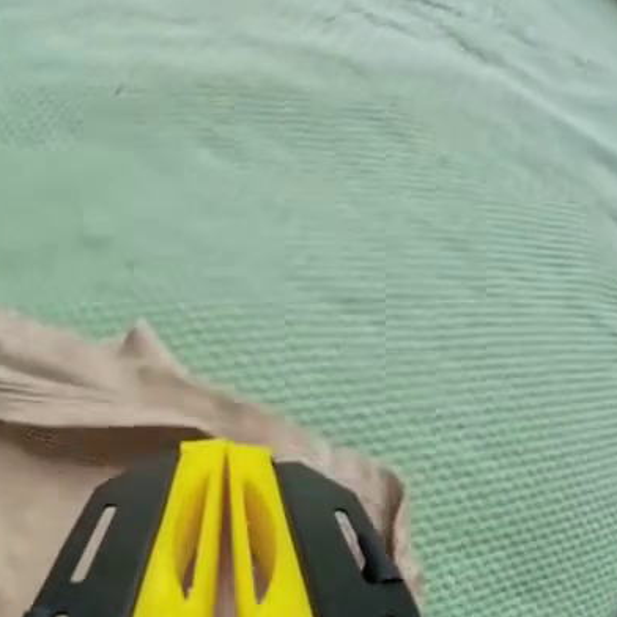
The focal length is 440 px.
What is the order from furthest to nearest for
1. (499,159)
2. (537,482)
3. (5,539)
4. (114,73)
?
1. (499,159)
2. (114,73)
3. (537,482)
4. (5,539)

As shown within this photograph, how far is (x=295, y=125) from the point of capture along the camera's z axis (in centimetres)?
25.3

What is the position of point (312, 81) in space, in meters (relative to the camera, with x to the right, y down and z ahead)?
(0.006, -0.143, 0.270)

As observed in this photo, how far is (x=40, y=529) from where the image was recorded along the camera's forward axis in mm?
142

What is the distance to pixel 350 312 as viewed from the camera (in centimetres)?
21.4

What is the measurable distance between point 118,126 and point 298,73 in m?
0.113

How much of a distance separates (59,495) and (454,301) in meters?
0.212

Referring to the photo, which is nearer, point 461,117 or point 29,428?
point 29,428

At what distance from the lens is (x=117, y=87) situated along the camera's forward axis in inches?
9.35

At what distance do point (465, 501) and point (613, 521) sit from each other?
114mm

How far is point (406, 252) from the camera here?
23.6cm

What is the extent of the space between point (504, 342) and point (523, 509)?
8.7cm

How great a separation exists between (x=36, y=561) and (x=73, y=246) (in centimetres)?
14.7

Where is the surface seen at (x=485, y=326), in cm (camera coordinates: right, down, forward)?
(9.4, 0.5, 23.1)

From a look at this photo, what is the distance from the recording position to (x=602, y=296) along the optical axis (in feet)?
0.889

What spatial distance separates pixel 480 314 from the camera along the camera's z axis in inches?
9.17

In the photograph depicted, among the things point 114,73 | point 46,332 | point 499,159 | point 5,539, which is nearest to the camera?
point 5,539

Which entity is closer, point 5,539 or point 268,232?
point 5,539

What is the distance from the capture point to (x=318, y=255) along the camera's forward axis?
22.2 centimetres

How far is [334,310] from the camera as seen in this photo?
0.212 metres

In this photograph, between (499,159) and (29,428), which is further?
(499,159)

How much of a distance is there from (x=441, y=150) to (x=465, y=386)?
0.491 ft

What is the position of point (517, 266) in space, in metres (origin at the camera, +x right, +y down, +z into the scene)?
(0.122, -0.030, 0.254)
